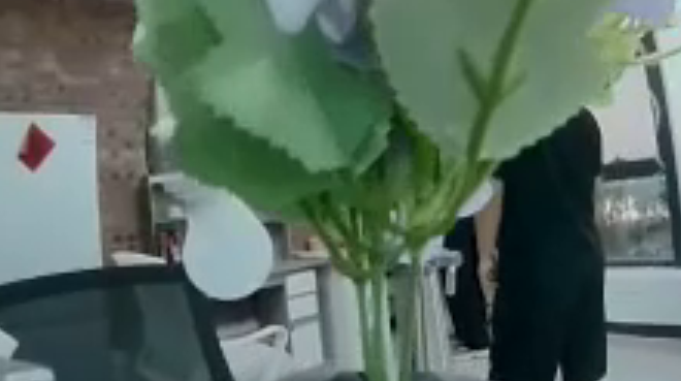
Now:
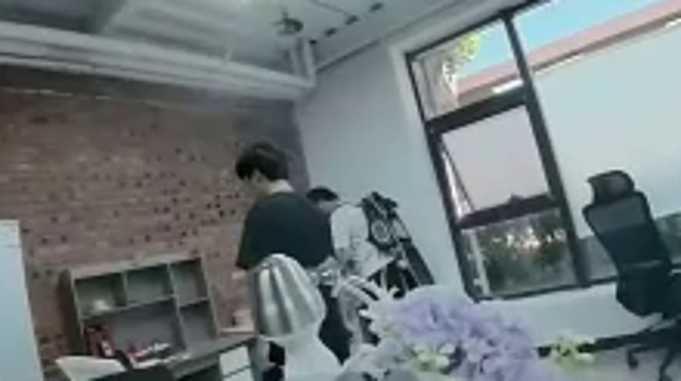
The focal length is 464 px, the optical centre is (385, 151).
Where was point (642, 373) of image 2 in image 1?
out of view
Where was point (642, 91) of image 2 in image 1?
out of view
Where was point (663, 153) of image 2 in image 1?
out of view
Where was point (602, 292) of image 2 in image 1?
out of view
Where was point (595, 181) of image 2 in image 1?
out of view
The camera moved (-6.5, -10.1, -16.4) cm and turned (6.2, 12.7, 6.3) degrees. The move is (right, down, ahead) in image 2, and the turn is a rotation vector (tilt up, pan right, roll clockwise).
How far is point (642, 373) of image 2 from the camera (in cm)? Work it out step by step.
Same point in image 1: out of view, so can't triangulate
Depth ≈ 222.8 cm
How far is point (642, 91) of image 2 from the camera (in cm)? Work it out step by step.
Same point in image 1: out of view, so can't triangulate
Depth ≈ 300.1 cm
